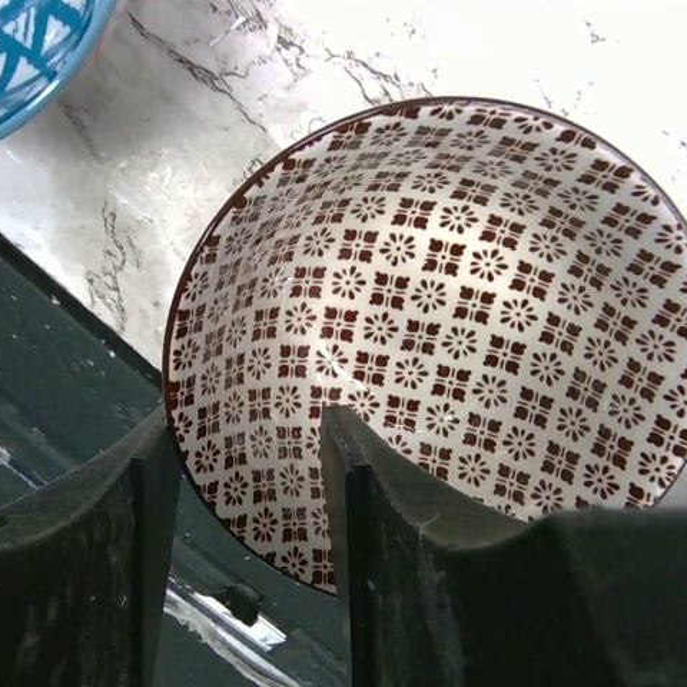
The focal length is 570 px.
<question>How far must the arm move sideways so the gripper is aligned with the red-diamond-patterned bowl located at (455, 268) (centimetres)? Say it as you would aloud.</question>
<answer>right six centimetres</answer>
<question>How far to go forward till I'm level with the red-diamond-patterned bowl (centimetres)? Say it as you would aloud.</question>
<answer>three centimetres</answer>
